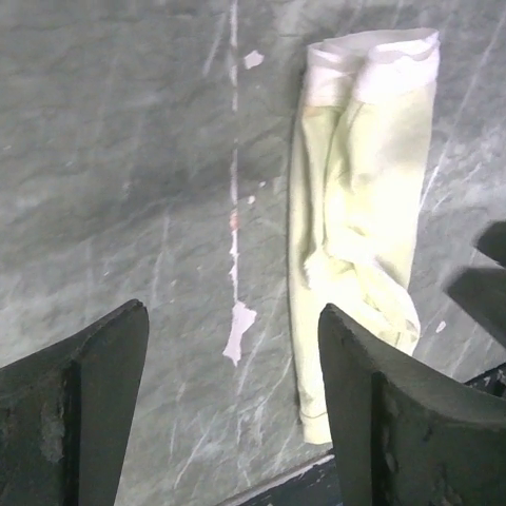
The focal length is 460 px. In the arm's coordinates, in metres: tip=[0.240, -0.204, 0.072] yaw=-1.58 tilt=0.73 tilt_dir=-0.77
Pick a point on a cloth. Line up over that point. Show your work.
Cloth: pixel (361, 147)
Spot straight below the gripper: (161, 250)
Error right in the picture ≈ 0.084 m
Error up in the picture ≈ 0.042 m
Picture right, in the arm's axes = (cos(yaw), sin(yaw)) = (cos(-1.58), sin(-1.58)) = (-0.009, -1.000)
Picture up, in the arm's axes = (-sin(yaw), cos(yaw)) = (1.000, -0.009)
Move = error right × picture right + error up × picture up = 0.084 × (-0.009, -1.000) + 0.042 × (1.000, -0.009) = (0.041, -0.084) m
Goal = tip + move = (0.240, -0.204) + (0.041, -0.084) = (0.281, -0.288) m
Distance to move = √(0.041² + (-0.084)²) = 0.093 m
Lined up before moving (within 0.02 m)? 0.093 ≥ 0.02, so no
